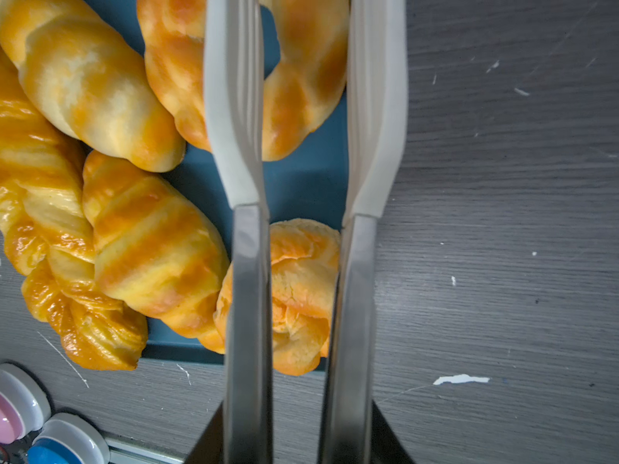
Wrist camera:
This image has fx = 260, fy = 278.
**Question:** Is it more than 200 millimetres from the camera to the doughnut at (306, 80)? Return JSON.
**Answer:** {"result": false}

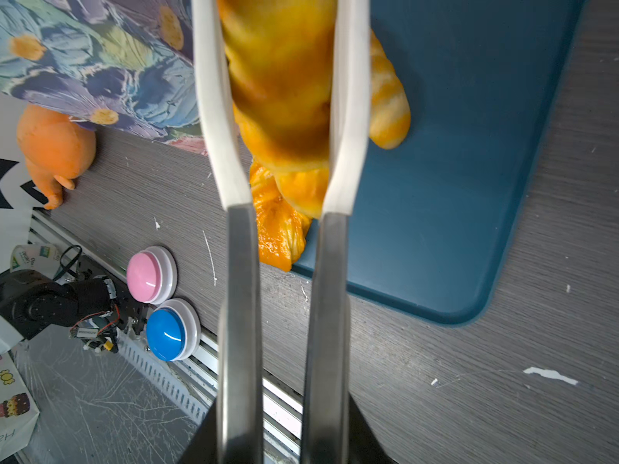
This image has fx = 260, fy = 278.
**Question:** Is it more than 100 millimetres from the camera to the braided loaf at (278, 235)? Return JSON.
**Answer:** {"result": true}

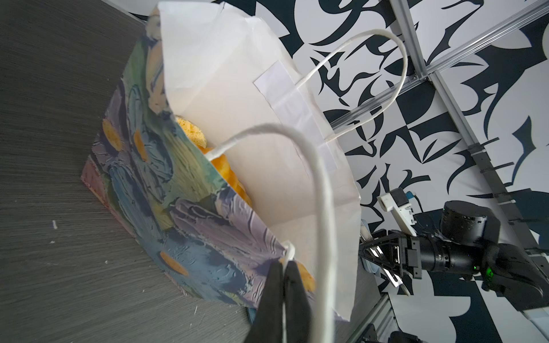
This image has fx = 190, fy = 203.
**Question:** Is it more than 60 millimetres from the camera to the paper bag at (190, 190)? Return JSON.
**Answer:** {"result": true}

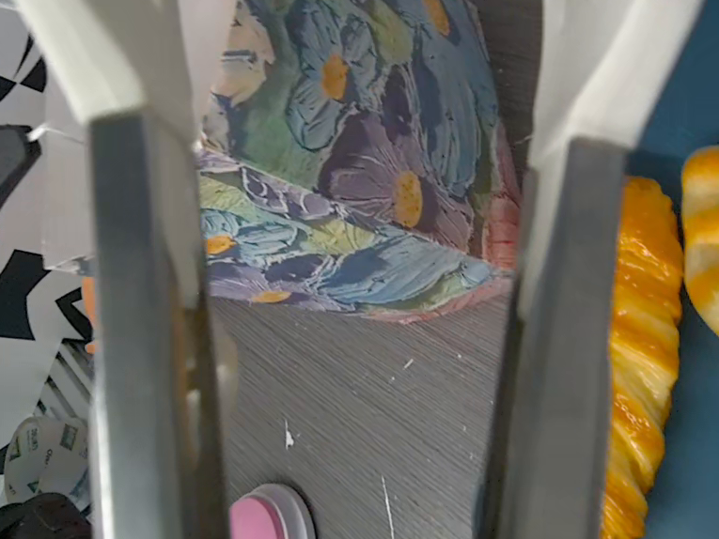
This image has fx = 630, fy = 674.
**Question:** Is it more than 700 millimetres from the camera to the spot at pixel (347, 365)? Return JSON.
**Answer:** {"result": false}

